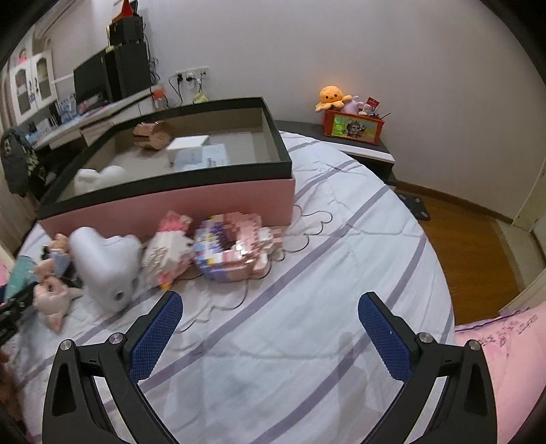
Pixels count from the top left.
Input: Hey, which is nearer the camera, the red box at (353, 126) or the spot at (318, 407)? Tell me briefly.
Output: the spot at (318, 407)
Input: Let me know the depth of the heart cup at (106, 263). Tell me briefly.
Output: I'd estimate 10.5 centimetres.
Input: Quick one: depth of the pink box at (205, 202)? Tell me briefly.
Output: The camera is 15.0 centimetres from the pink box at (205, 202).
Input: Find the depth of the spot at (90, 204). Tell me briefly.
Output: It's roughly 13.1 centimetres from the lens.
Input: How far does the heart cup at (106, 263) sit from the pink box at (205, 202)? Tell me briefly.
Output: Approximately 8.4 centimetres.
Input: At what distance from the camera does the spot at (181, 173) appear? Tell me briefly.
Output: It's 13.1 centimetres away.
